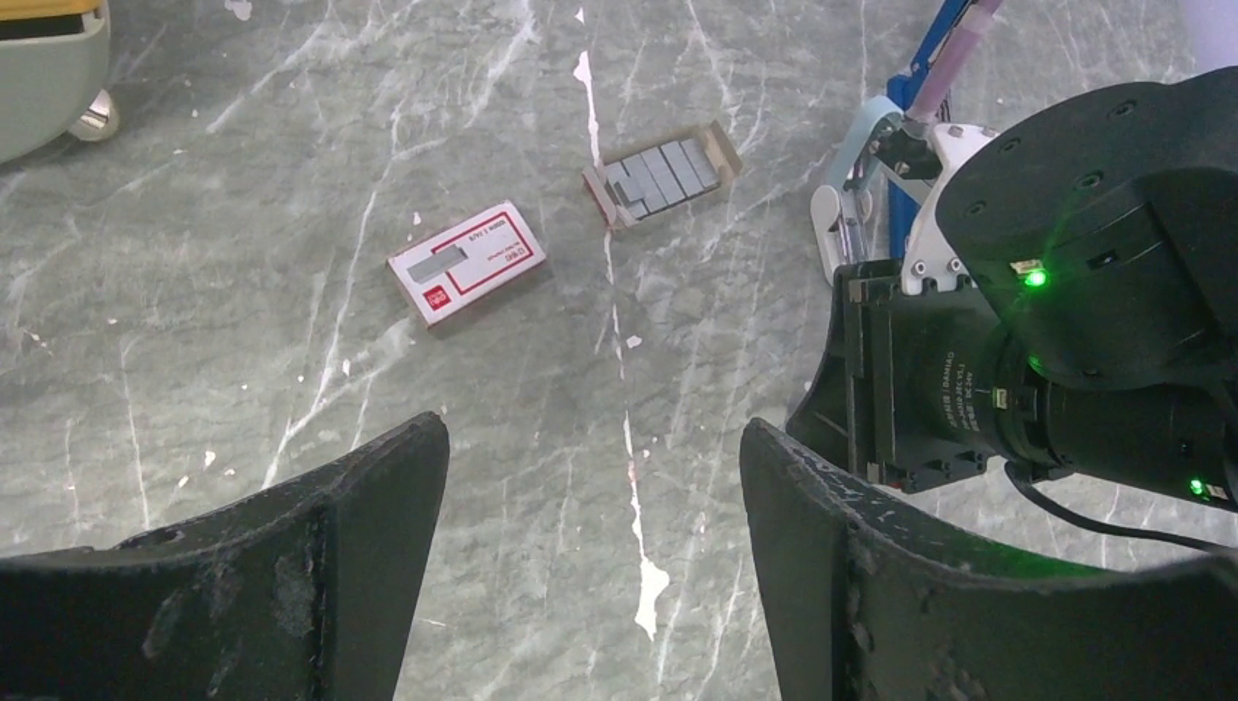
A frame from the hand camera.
(1) The red-and-white box at pixel x=483, y=251 — how wide is it in reality?
Solution: Around 1.4 inches
(2) The length of the red-and-white box at pixel x=483, y=251 is what?
Solution: Around 2.7 inches
